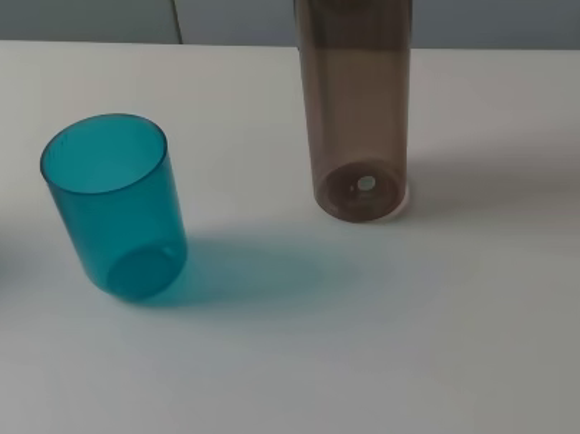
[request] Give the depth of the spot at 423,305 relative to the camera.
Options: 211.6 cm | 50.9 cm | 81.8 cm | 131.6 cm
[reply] 50.9 cm
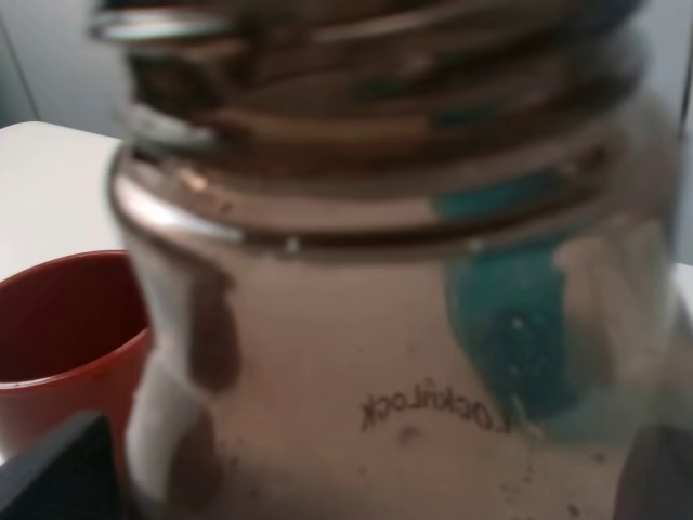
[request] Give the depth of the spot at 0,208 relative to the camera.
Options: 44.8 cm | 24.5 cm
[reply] 44.8 cm
